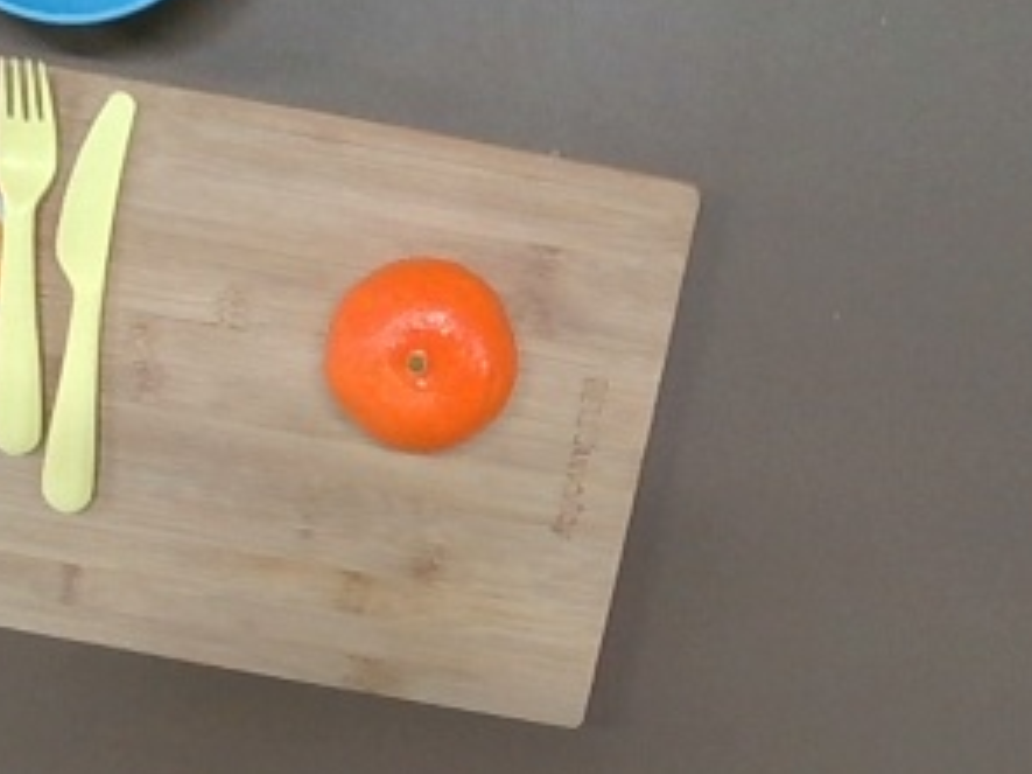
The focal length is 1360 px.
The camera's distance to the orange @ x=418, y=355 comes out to 50.8 centimeters.
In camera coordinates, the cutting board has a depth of 58.2 centimeters.
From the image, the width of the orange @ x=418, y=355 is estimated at 7.2 centimeters.
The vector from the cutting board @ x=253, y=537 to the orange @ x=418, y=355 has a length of 12.3 centimeters.
